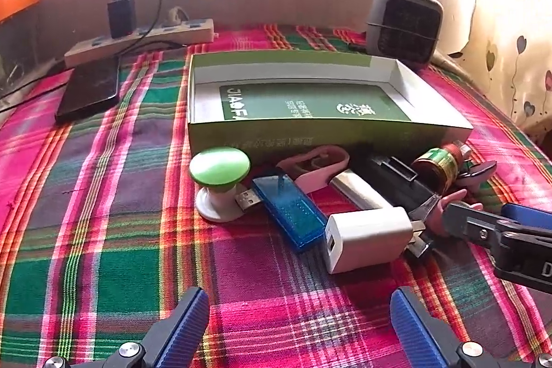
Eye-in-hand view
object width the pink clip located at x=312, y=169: 26 mm
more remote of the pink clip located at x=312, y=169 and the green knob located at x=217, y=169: The pink clip
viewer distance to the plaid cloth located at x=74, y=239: 138 mm
